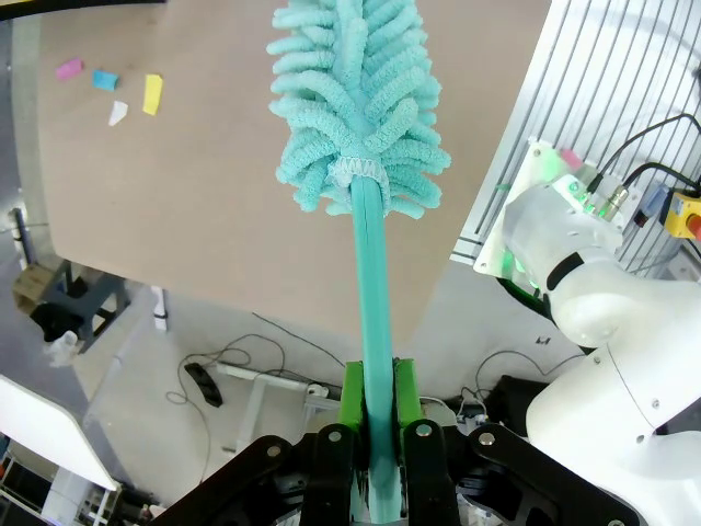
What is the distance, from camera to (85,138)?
1.359 feet

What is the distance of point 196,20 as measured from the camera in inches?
13.30

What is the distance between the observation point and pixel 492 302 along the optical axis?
1.592 meters

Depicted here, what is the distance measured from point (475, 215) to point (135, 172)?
19.59 inches

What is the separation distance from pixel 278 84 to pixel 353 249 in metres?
0.368

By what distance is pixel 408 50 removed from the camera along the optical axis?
124 millimetres

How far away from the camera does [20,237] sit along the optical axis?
5.356ft

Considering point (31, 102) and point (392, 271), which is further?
point (31, 102)

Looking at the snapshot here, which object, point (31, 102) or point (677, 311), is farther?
point (31, 102)

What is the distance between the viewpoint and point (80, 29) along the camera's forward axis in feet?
1.086

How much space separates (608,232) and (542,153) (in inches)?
6.01

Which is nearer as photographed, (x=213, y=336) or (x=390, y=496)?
(x=390, y=496)

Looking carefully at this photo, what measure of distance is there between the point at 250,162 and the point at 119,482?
4876mm

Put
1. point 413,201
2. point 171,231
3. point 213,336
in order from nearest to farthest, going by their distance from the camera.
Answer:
point 413,201
point 171,231
point 213,336

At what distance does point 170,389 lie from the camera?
86.07 inches

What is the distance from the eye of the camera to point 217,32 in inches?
13.66

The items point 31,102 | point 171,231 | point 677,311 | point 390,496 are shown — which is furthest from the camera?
point 31,102

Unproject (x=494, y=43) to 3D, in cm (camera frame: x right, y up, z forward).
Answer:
(14.1, 23.0, 34.2)

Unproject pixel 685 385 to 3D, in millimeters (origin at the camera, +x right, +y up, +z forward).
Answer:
(294, -103, 255)

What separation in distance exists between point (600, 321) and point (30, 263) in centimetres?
254.2

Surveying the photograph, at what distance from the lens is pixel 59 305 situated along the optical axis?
1.333m

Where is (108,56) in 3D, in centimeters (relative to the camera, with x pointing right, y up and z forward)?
(-28.9, 25.0, 35.5)

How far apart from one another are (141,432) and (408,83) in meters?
3.303
